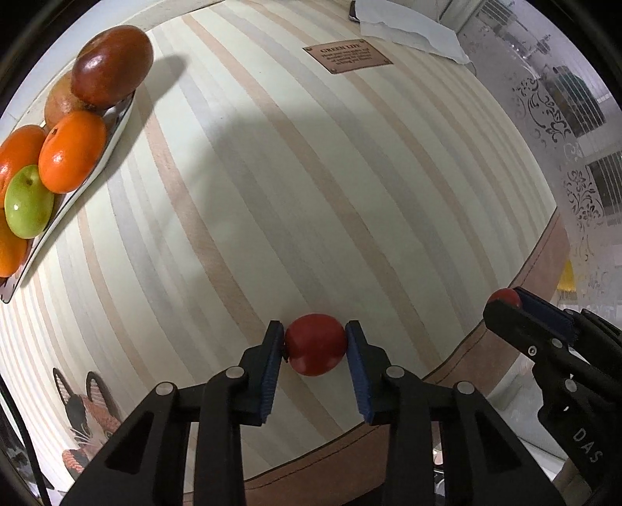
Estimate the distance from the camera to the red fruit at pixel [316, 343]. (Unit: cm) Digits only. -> 10.7
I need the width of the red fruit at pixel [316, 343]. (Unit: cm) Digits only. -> 2.9
